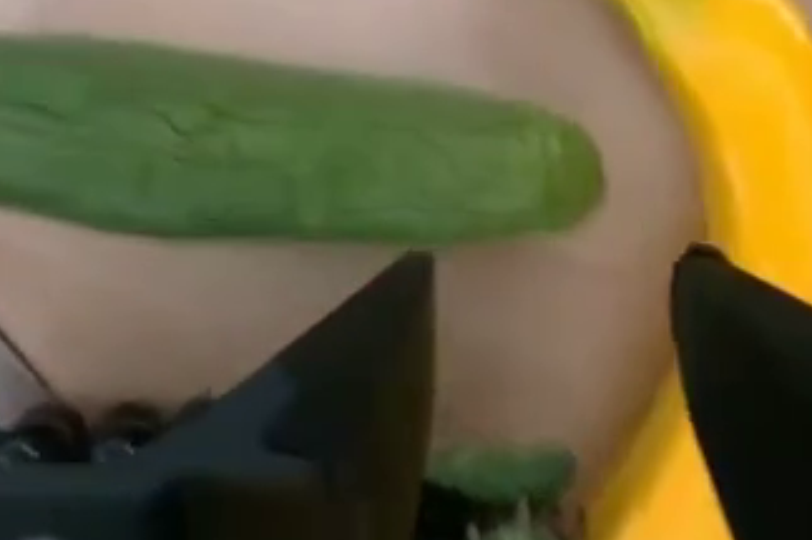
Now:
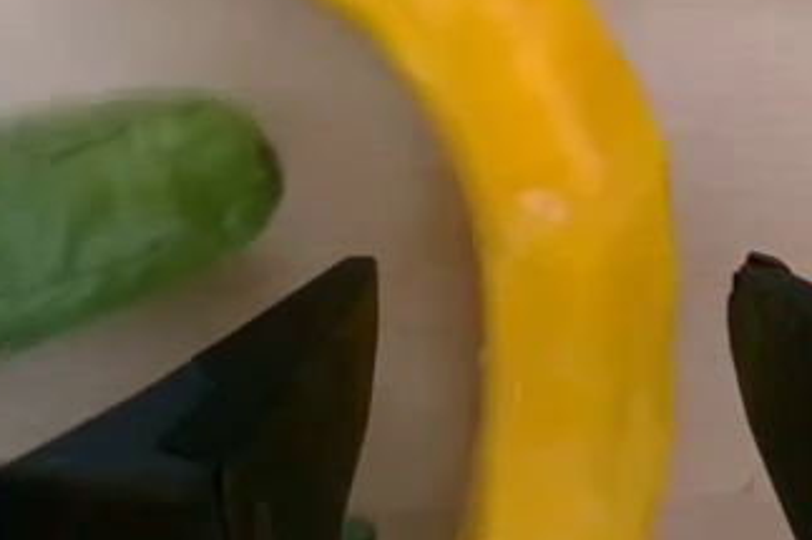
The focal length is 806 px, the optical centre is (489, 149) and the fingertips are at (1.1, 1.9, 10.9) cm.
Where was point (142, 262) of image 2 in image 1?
[504, 219]
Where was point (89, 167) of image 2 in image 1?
[496, 146]
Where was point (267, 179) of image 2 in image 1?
[594, 195]
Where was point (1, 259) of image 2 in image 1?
[417, 184]
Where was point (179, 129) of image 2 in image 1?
[560, 144]
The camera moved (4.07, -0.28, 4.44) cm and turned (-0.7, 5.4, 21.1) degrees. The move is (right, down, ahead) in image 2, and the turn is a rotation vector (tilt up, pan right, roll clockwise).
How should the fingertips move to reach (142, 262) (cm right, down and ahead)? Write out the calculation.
Match in image 1: (504, 219)
Lens distortion: small
Corrected for the turn = (504, 219) rotated by (0.7, -5.4, -21.1) degrees = (452, 213)
Parallax in x = 452 − 142 = 310 px
Pixels from centre = 452 − 489 = -37 px
Depth = (focal length × move right − pixels from centre × move ahead) / parallax = (806 × 4.07 − (-37) × 4.44) / 310 = (3280.42 − (-164.28)) / 310 = 3444.7 / 310 = 11.1 cm
Right of the camera = (x − centre x) × depth / focal length = (142 − 489) × 11.1 / 806 = -4.8 cm
Down from the camera = (y − centre y) × depth / focal length = (262 − 149) × 11.1 / 806 = 1.6 cm
From the fingertips = (right, down, depth) − fingertips = (-4.8, 1.6, 11.1) − (1.1, 1.9, 10.9) = (-5.9, -0.3, 0.2) cm
If I closed now, would that point be between the fingertips? no
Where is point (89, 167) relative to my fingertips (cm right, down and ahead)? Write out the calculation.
Match in image 1: (496, 146)
Lens distortion: small
Corrected for the turn = (496, 146) rotated by (0.7, -5.4, -21.1) degrees = (418, 148)
Parallax in x = 418 − 89 = 329 px
Pixels from centre = 418 − 489 = -71 px
Depth = (focal length × move right − pixels from centre × move ahead) / parallax = (806 × 4.07 − (-71) × 4.44) / 329 = (3280.42 − (-315.24)) / 329 = 3595.66 / 329 = 10.9 cm
Right of the camera = (x − centre x) × depth / focal length = (89 − 489) × 10.9 / 806 = -5.4 cm
Down from the camera = (y − centre y) × depth / focal length = (167 − 149) × 10.9 / 806 = 0.2 cm
From the fingertips = (right, down, depth) − fingertips = (-5.4, 0.2, 10.9) − (1.1, 1.9, 10.9) = (-6.5, -1.7, 0.0) cm
If I closed now, would that point be between the fingertips? no
